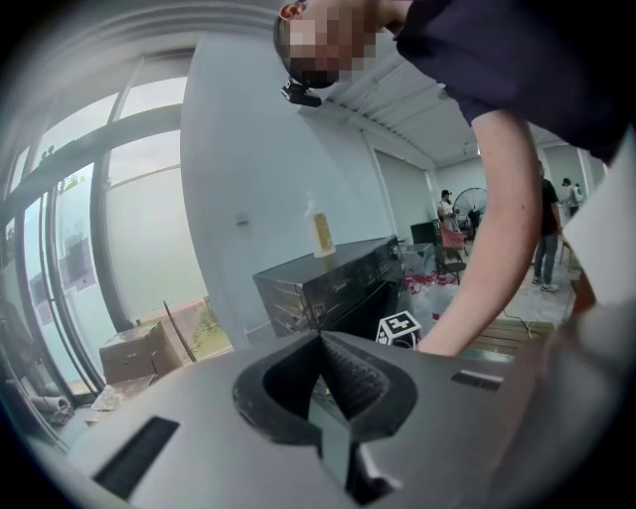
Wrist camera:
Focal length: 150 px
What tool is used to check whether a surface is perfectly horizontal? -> A spirit level
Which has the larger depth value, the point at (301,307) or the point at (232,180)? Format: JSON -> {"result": "point at (232,180)"}
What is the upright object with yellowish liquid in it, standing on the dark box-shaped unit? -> A bottle
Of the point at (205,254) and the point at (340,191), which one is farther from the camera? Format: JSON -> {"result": "point at (340,191)"}
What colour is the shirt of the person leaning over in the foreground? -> Dark navy or black
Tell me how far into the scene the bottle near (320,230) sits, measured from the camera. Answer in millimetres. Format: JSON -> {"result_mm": 689}
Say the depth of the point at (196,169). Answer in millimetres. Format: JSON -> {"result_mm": 831}
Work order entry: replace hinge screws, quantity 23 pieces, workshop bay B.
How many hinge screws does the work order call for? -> The work order calls for 23 pieces.
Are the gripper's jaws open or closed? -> Closed, with the tips together
